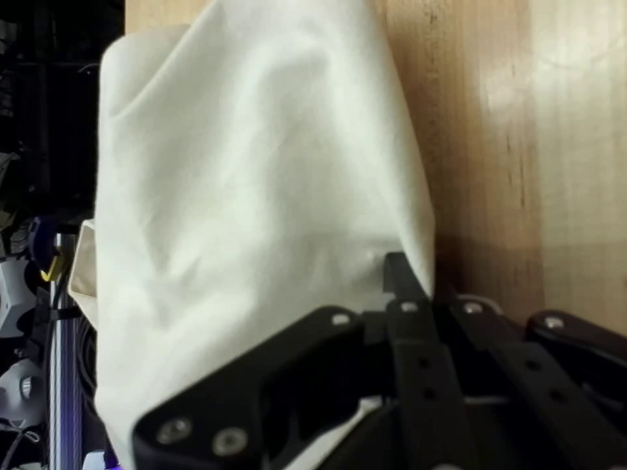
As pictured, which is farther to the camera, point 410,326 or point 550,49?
point 550,49

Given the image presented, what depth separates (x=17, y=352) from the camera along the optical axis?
73.6 cm

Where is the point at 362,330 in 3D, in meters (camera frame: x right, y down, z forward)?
(0.012, 0.024, 0.120)

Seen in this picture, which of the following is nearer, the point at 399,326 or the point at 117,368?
the point at 399,326

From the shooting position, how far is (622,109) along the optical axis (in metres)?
0.136

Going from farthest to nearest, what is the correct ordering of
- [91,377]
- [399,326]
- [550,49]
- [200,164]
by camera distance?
[91,377] → [200,164] → [550,49] → [399,326]

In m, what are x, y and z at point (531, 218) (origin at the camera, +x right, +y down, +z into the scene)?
(0.070, -0.005, 0.151)

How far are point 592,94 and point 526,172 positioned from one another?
0.095 ft

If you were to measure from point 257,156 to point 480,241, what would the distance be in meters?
0.085

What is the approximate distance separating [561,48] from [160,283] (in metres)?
0.165

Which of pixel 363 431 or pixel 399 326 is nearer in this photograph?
pixel 363 431

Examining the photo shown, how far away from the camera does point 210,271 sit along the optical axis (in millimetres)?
182

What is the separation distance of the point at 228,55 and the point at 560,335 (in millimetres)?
155

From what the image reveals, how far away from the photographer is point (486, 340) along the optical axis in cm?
10.9

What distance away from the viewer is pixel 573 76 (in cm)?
14.4

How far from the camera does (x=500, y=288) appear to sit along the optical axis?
15.6cm

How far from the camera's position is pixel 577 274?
5.57 inches

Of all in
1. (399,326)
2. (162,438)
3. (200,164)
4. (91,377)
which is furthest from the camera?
(91,377)

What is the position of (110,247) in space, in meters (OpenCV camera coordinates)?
(-0.090, 0.006, 0.214)

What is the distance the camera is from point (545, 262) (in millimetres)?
148

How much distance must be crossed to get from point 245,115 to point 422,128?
0.067 m

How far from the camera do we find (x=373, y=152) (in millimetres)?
154
